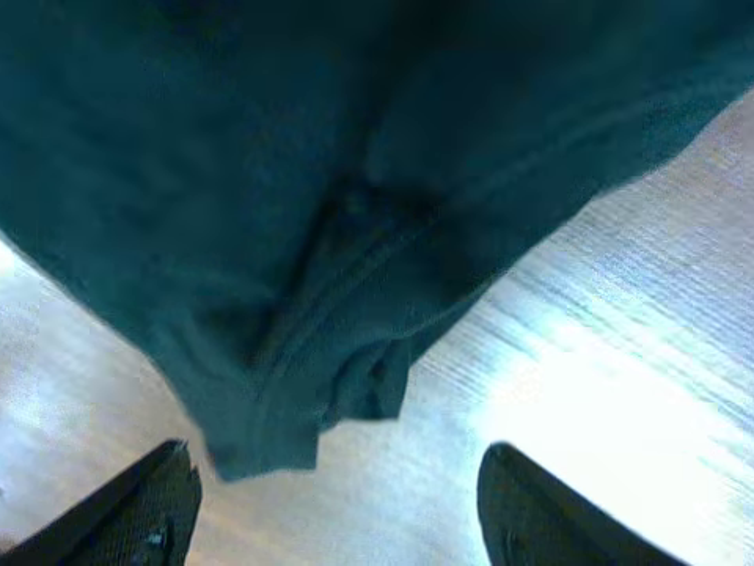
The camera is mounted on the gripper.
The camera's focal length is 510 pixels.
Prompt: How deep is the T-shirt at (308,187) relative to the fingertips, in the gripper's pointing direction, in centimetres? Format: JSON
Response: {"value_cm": 8.1}

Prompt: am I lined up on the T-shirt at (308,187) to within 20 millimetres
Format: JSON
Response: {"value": false}

